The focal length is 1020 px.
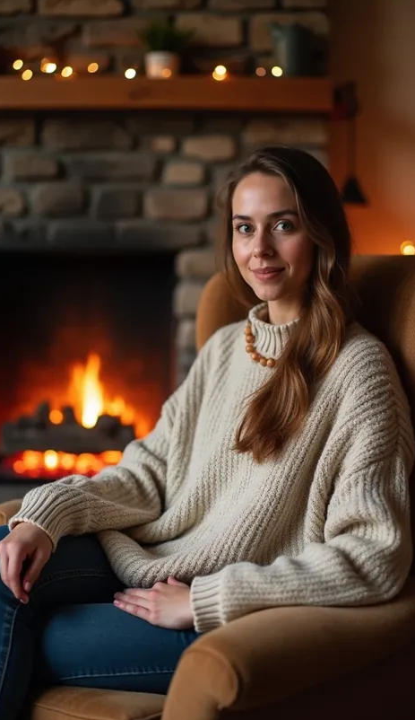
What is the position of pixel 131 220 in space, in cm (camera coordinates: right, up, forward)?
(-23, 43, 316)

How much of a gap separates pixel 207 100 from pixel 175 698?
2.13 meters

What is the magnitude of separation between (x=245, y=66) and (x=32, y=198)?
30.0 inches

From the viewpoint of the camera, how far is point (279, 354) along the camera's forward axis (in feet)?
5.81

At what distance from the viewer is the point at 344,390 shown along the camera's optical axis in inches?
62.8

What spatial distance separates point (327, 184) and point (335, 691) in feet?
2.74

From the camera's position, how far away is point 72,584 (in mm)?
1622

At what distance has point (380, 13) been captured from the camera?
129 inches

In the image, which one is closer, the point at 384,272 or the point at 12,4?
the point at 384,272

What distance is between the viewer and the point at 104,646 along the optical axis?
1468mm

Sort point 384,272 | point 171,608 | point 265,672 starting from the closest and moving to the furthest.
point 265,672 < point 171,608 < point 384,272

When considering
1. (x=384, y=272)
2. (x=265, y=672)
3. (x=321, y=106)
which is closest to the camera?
(x=265, y=672)

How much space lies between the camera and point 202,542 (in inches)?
65.0

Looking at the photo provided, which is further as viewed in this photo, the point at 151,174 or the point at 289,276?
the point at 151,174

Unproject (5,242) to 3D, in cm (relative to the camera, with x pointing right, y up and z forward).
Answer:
(-62, 36, 317)

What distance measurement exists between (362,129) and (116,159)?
0.81m

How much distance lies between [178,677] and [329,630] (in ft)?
0.64

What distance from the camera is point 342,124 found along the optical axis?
3314 millimetres

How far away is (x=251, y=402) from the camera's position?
5.57 ft

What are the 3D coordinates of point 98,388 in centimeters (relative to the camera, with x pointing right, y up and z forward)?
(-36, -9, 342)

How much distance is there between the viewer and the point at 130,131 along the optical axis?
312 centimetres

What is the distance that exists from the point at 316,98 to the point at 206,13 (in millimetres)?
425

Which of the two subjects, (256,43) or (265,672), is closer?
(265,672)
